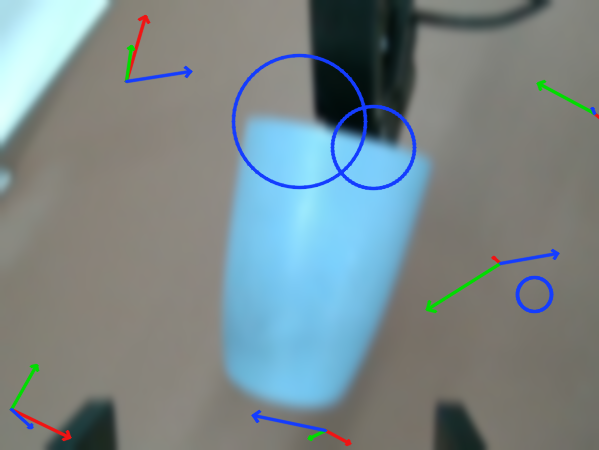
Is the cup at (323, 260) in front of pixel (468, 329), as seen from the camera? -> Yes
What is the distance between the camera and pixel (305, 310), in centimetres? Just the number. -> 24.5
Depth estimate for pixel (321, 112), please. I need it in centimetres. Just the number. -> 30.0
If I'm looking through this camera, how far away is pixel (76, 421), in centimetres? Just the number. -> 13.6
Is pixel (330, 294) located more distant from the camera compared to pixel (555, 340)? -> No
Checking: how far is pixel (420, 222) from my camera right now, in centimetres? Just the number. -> 70.8
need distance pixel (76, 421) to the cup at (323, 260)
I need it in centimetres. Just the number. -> 12.8
